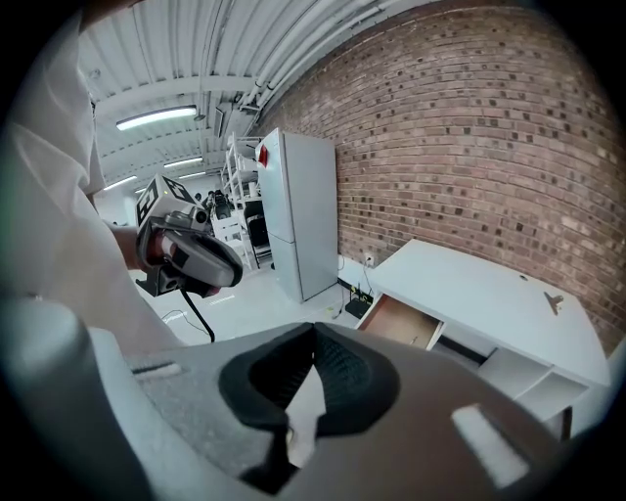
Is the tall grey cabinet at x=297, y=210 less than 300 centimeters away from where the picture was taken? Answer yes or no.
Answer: yes
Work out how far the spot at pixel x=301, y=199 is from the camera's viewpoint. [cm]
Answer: 114.6 centimeters
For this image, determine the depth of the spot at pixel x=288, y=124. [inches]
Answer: 66.4 inches
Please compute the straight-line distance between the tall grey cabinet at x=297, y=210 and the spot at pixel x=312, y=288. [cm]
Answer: 81.0 centimeters
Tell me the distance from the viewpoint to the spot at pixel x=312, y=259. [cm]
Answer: 140.8 centimeters
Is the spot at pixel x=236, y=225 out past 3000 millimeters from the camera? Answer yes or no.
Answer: no
